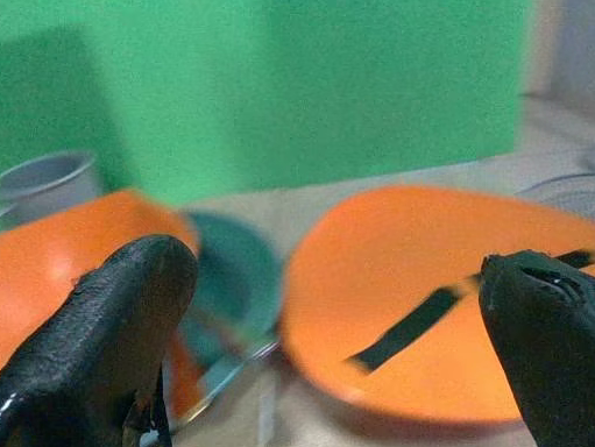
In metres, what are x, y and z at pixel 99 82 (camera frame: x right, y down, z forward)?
(-0.177, -0.127, 0.422)

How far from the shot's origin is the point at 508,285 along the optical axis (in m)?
0.089

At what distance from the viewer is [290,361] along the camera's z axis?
272 mm

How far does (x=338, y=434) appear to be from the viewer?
0.747 feet

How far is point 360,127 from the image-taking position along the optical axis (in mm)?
456

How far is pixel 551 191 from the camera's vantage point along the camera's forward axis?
1.342 ft

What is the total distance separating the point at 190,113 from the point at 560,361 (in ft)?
1.350

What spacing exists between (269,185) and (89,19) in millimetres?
216

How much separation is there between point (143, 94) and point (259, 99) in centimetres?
10.5

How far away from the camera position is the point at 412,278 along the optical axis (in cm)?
32.1

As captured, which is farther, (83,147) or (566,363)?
(83,147)

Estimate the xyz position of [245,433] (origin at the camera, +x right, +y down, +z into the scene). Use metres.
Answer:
(-0.026, 0.106, 0.236)

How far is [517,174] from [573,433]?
416 mm

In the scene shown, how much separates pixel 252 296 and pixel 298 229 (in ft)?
0.439

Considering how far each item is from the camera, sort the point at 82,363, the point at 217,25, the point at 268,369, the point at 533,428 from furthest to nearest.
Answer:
1. the point at 217,25
2. the point at 268,369
3. the point at 533,428
4. the point at 82,363

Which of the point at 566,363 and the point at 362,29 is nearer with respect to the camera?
the point at 566,363

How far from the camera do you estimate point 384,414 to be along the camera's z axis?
23.4cm

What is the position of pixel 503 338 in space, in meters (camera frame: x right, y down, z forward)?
(0.040, 0.022, 0.091)

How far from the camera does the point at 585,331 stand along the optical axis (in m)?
0.069

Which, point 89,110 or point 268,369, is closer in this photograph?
point 268,369

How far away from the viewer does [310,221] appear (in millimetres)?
420

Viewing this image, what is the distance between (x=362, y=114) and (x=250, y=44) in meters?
0.121

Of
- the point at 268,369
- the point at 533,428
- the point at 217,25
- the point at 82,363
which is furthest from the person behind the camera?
the point at 217,25
